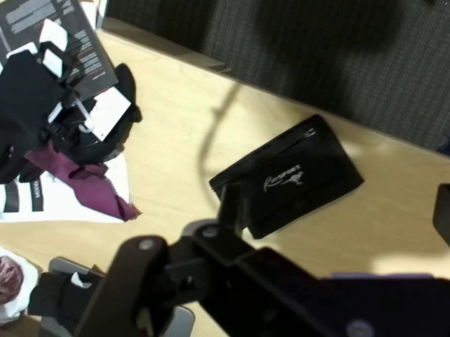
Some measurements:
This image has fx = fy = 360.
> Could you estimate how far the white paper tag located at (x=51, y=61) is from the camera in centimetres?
41.5 centimetres
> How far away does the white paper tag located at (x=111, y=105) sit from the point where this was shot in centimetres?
43.5 centimetres
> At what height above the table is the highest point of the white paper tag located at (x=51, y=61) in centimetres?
4.3 centimetres
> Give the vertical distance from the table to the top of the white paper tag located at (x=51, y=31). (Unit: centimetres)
4.5 centimetres
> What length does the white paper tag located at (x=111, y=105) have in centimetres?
5.4 centimetres
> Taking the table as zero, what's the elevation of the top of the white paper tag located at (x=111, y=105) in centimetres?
3.9 centimetres
